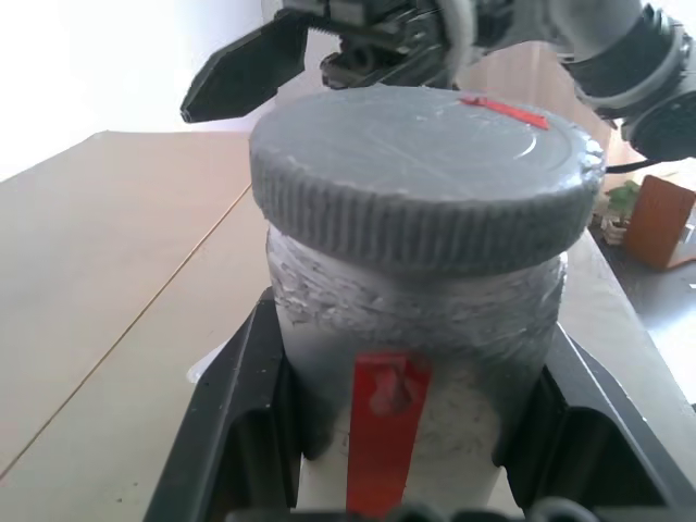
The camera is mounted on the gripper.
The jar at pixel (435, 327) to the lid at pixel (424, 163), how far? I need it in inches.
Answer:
0.8 in
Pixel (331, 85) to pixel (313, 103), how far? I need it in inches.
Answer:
4.8 in
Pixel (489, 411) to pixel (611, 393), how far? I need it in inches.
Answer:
0.7 in
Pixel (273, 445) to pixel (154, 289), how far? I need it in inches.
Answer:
13.6 in
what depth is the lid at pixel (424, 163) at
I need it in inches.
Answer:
2.2 in
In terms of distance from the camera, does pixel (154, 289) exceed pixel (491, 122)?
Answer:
yes
